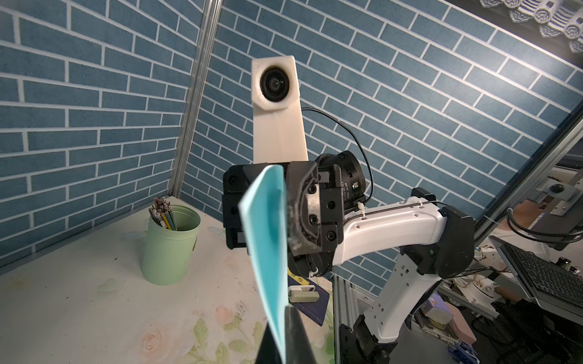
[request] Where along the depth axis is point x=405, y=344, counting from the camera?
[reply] about 0.664 meters
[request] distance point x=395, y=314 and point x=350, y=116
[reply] about 0.498 meters
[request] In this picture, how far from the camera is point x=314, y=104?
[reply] about 0.635 meters
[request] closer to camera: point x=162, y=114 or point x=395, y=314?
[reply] point x=395, y=314
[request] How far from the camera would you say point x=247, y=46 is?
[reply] about 0.625 meters
